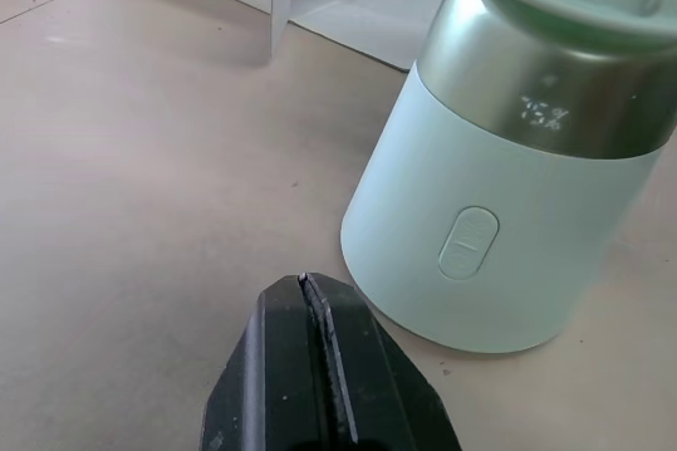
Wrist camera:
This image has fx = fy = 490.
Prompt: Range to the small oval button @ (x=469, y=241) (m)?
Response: Around 0.134 m.

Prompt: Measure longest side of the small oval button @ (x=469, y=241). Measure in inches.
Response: Around 0.9 in.

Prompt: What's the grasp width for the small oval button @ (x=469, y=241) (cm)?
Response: Around 1.1 cm.

